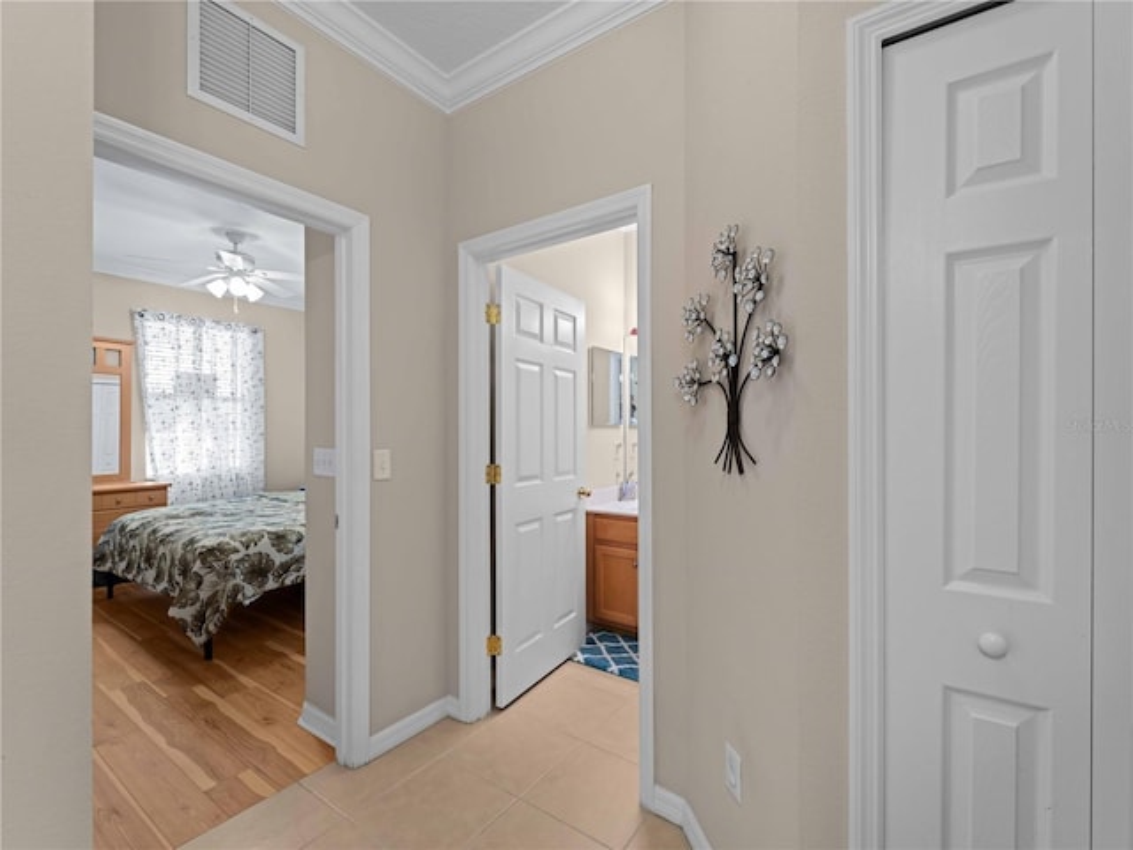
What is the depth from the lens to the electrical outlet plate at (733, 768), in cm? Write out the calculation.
Opposite edges: (733, 746), (733, 796)
Physical size across the line of sight ~ 13.6 cm
Size in pixels = 796 - 746 = 50 px
Focal length ~ 530 px
Depth = focal length * physical size / size in pixels = 530 * 13.6 / 50 = 144.2 cm
